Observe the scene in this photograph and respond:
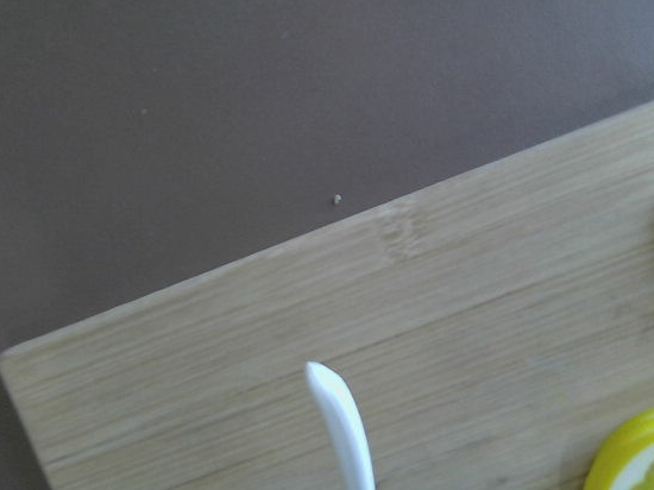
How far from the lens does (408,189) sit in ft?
0.642

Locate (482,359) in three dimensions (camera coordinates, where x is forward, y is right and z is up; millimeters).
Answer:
(181, 51, -38)

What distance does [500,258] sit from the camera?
18.0 centimetres

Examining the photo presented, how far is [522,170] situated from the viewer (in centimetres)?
17.9

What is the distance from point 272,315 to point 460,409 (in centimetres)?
6.9

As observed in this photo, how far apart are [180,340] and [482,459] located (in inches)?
4.24

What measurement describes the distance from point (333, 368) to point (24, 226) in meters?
0.122

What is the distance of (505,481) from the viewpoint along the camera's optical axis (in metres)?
0.184

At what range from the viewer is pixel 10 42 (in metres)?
0.192

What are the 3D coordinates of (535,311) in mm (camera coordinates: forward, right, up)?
(180, 68, -22)

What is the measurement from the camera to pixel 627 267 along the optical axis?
180mm

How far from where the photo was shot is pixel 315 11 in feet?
0.631

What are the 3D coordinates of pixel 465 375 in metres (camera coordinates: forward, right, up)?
(0.181, 0.045, -0.043)

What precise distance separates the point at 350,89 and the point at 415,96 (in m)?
0.023

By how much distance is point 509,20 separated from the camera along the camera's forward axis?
193mm

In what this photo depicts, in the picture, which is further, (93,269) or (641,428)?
(93,269)

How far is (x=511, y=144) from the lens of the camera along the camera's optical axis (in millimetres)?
195

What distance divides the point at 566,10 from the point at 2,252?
218mm

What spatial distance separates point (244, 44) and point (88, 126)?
6.3cm
